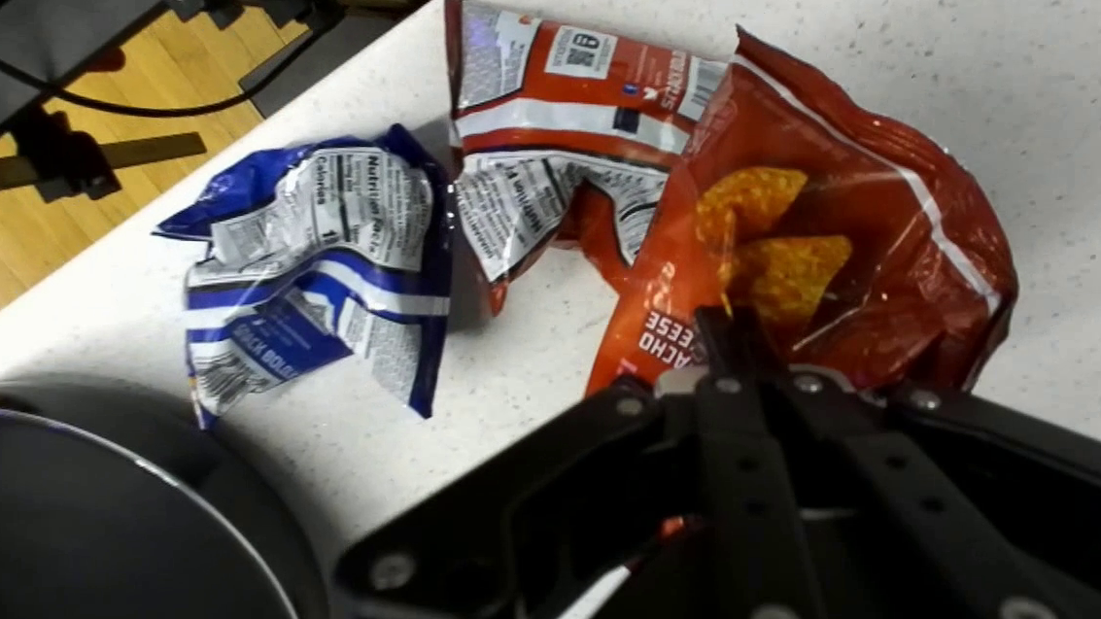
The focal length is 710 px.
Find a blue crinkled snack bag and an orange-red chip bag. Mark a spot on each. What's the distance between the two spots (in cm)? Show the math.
Blue crinkled snack bag: at (318, 287), depth ≈ 30.3 cm
Orange-red chip bag: at (828, 223), depth ≈ 16.6 cm
Gap across the image ≈ 17.3 cm
Depth gap = 30.3 − 16.6 = 13.7 cm
Total distance = √(gap across the image² + depth gap²) = √(17.3² + 13.7²) = 22.1 cm
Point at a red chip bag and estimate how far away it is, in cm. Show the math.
Location: (577, 102)
Edge pixels: (530, 264), (587, 29)
Span in the image = √((587 − 530)² + (264 − 29)²) = 242 px
True span ≈ 10.0 cm
Distance = focal length × true span / span in the image = 710 × 10.0 / 242 = 29.3 cm
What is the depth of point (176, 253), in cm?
34.7
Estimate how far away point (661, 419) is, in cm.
12.4
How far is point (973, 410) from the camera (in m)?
0.118
